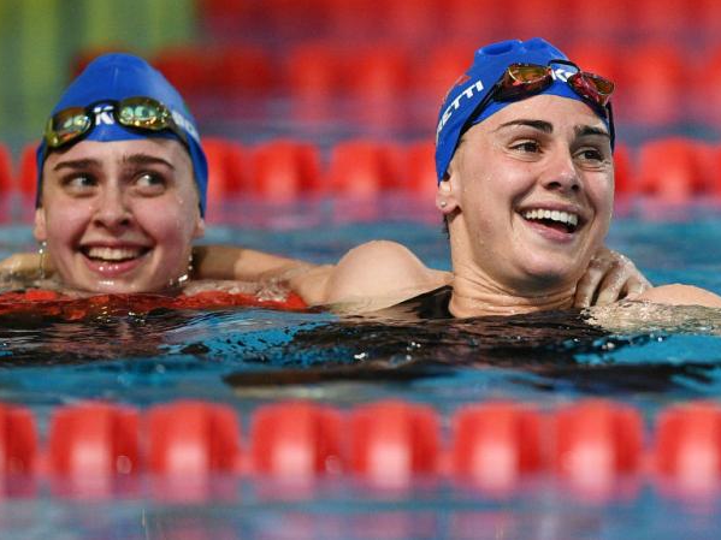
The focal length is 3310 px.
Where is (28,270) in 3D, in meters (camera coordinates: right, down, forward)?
(-1.08, 0.00, 10.74)

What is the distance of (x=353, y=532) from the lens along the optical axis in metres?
6.57

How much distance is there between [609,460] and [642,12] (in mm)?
17752

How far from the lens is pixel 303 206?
15.4m

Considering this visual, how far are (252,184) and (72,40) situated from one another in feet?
21.7

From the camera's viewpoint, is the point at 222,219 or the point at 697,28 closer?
the point at 222,219

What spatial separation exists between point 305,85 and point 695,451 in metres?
14.1

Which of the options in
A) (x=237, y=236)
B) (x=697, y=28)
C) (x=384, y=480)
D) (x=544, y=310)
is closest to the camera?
(x=384, y=480)

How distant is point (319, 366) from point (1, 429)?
105 centimetres

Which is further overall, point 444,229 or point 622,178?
point 622,178

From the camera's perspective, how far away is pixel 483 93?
882 cm

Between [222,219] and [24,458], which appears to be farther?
[222,219]

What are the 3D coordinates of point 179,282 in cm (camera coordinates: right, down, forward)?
(-56, 4, 1019)

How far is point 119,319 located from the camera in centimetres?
934

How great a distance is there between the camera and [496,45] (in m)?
9.28

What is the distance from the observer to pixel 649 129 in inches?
738

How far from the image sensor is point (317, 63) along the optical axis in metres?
21.7

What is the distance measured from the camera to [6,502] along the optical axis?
7.13 metres

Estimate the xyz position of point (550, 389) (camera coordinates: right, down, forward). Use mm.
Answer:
(467, 293, 8131)

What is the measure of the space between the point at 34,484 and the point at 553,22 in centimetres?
1726

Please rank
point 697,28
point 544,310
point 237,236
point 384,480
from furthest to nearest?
1. point 697,28
2. point 237,236
3. point 544,310
4. point 384,480

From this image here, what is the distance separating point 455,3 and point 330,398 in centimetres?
1761

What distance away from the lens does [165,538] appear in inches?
256
